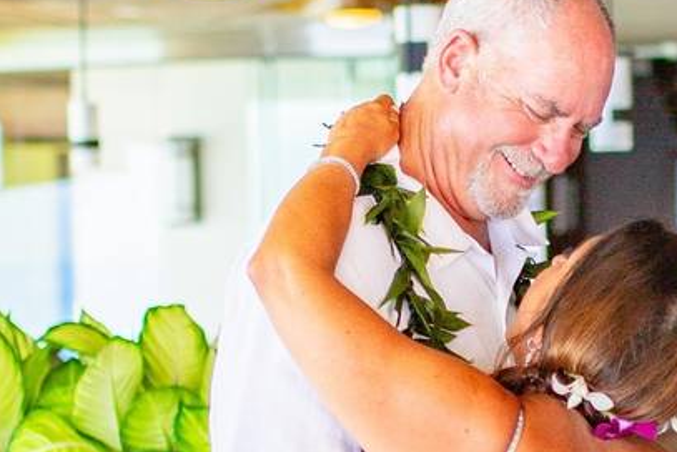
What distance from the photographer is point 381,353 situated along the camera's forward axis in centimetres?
179

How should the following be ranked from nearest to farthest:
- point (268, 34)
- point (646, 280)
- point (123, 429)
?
point (646, 280), point (123, 429), point (268, 34)

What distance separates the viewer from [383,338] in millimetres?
1797

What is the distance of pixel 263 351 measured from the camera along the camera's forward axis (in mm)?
1898

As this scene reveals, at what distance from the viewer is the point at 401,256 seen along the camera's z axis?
2.00 meters

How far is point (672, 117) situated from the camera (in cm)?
1322

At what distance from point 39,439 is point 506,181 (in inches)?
40.9

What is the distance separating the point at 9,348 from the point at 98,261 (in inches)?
391

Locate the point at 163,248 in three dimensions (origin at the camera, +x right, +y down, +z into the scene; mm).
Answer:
(-1031, 135, 12811)

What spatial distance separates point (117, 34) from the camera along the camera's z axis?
11737 millimetres

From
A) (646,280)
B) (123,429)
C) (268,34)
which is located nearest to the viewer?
(646,280)

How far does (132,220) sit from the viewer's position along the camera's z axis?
12807mm

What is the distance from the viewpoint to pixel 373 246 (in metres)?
1.98

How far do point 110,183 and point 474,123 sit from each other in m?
10.9

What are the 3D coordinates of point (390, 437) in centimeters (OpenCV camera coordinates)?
(4, 18, 178)

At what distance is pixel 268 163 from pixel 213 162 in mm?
353

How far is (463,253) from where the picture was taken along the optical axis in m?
2.09

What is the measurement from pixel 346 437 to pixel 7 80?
10507mm

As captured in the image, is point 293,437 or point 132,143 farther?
point 132,143

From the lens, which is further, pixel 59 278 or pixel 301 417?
pixel 59 278

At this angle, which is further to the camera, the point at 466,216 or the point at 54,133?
the point at 54,133

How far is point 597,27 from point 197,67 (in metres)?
10.8

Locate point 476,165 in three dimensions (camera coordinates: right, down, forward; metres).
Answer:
(0.13, -0.06, 2.04)
